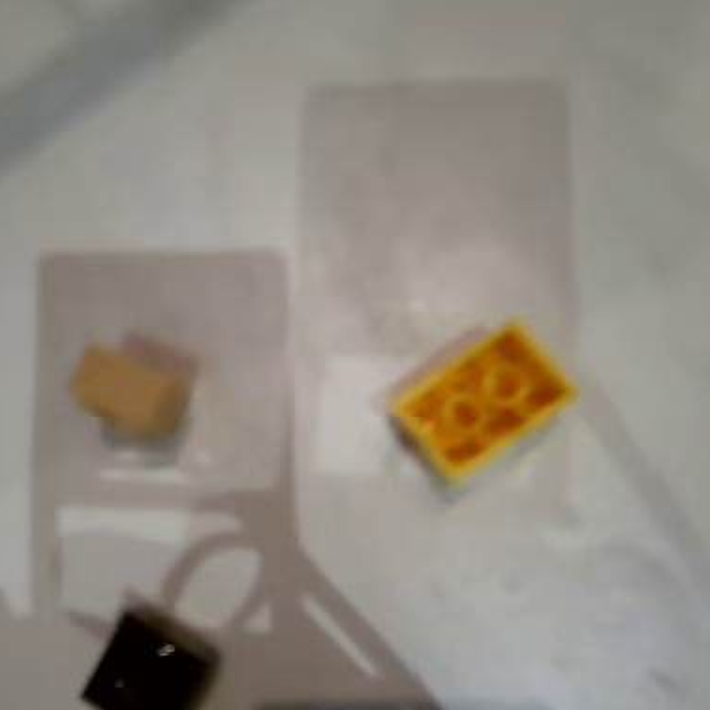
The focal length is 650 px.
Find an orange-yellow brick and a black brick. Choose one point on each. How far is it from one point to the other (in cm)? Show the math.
Orange-yellow brick: at (481, 401), depth ~ 10.4 cm
Black brick: at (151, 675), depth ~ 10.4 cm
Offset in the image plane ~ 6.8 cm
Depth offset = 10.4 - 10.4 = 0.0 cm
Distance = sqrt(offset in the image plane**2 + depth offset**2) = sqrt(6.8**2 + 0.0**2) = 6.8 cm
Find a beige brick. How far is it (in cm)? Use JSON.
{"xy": [132, 389], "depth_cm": 10.5}
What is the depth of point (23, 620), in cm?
11.7
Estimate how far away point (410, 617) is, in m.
0.108
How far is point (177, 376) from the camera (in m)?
0.119
